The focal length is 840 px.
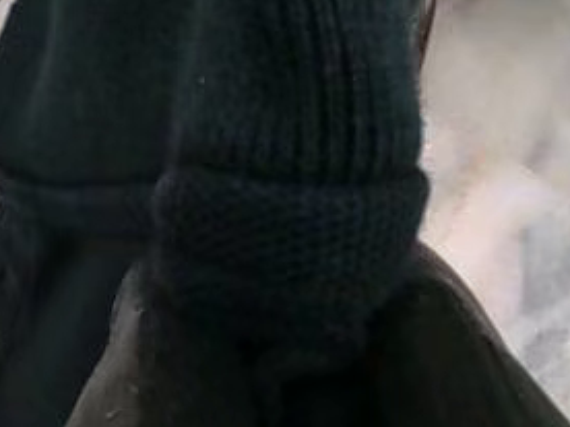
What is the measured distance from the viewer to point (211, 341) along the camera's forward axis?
66 mm

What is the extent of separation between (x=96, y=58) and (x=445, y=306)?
0.205 ft

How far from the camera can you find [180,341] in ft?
0.214

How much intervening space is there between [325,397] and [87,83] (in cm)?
6.4

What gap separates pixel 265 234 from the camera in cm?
6.5

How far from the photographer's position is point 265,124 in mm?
65

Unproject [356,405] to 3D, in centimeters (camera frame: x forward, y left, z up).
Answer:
(6.6, -0.5, -1.5)

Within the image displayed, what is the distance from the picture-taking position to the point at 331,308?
0.219 feet

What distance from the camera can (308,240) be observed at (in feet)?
0.215

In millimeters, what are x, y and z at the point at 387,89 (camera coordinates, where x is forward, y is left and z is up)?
(67, -8, 10)

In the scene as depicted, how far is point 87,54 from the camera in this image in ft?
0.363

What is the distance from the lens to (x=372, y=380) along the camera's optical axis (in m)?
0.065

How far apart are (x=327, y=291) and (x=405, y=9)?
0.079 feet

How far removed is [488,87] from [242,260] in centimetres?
102.4

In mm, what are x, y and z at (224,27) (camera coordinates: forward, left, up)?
(68, 5, 15)

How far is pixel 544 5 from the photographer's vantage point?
3.648 ft
